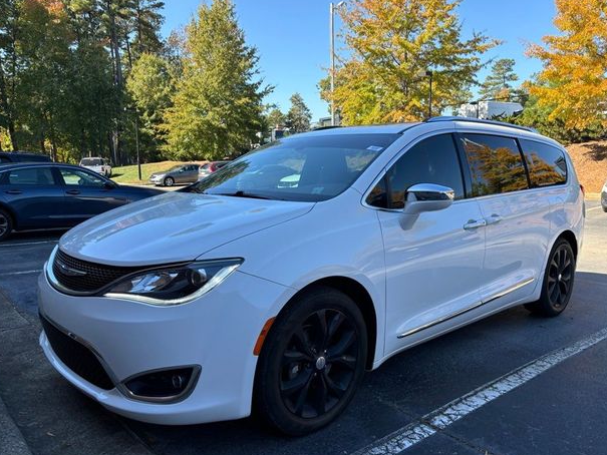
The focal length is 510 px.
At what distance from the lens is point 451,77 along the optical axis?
22643 millimetres

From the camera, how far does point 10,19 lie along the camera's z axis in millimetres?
33761

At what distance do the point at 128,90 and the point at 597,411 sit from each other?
153 ft

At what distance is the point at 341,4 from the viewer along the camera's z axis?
25.4 metres

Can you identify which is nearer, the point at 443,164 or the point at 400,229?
the point at 400,229

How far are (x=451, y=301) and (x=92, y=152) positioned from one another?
52.5 m

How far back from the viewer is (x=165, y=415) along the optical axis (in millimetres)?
2367

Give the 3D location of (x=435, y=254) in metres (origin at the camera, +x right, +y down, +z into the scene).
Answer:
(0.86, 0.17, 3.33)

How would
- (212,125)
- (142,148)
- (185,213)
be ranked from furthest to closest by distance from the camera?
(142,148), (212,125), (185,213)

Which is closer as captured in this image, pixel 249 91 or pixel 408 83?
pixel 408 83

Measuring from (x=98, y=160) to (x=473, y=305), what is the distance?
39183 millimetres

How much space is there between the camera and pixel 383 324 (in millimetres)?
3057

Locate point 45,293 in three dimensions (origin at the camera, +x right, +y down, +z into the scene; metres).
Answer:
(-1.44, 0.37, 2.86)

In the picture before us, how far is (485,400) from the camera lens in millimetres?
3224

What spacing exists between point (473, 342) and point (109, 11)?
55.5 metres

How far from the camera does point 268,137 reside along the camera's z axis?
152 ft

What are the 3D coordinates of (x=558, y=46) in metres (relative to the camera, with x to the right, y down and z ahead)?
(9.83, -6.98, 19.65)

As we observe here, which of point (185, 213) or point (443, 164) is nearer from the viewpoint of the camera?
point (185, 213)

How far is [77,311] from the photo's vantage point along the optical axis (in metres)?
2.52

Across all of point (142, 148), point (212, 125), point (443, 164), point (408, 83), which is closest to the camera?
point (443, 164)

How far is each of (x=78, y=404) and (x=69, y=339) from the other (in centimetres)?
68

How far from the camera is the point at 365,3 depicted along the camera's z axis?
22.4 m

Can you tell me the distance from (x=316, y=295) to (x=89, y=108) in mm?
43064
